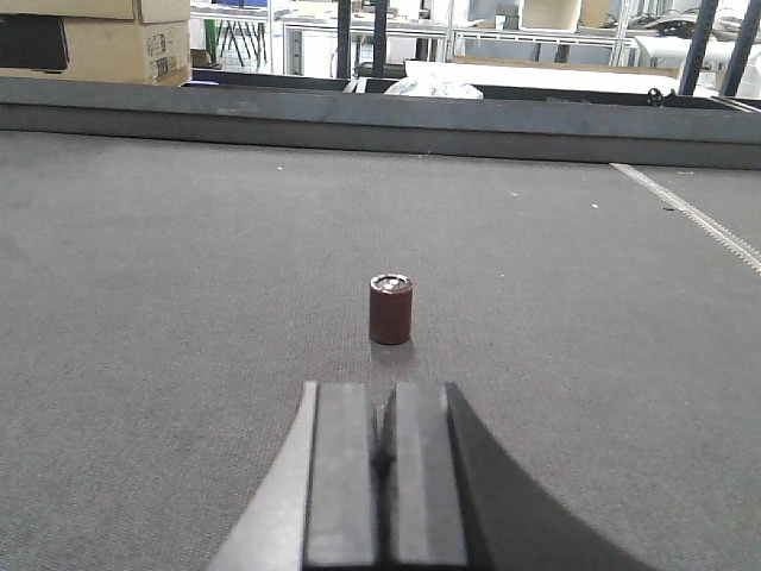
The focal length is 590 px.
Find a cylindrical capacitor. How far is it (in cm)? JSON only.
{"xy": [391, 309], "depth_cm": 39.9}
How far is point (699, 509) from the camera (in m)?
0.29
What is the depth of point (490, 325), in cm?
44.3
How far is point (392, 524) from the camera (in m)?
0.08
